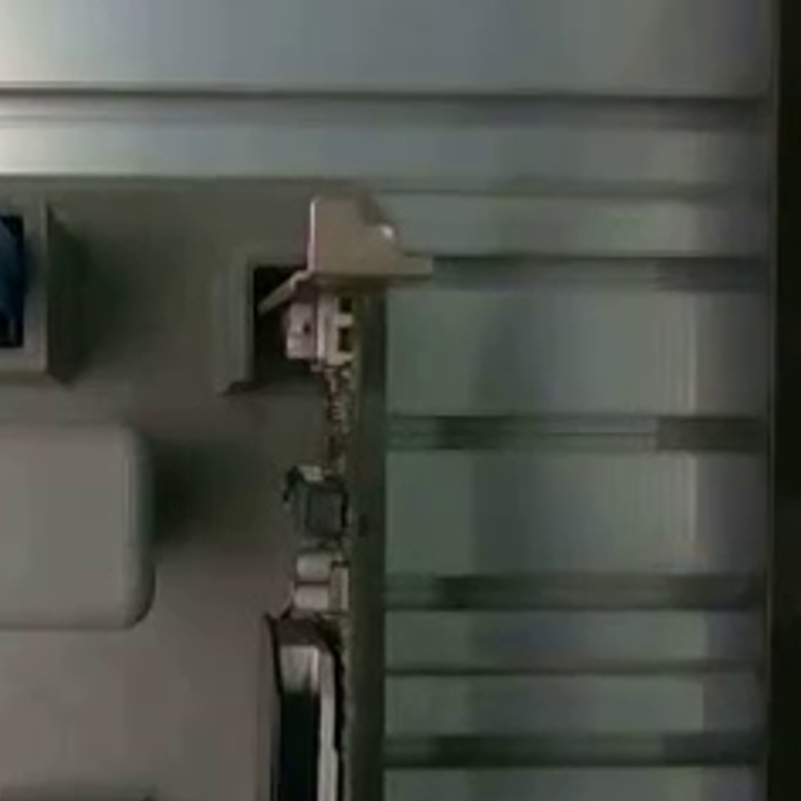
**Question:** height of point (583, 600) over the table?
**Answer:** 0.000 m

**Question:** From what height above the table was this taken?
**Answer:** 0.328 m

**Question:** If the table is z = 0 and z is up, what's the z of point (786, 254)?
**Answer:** 0.016 m

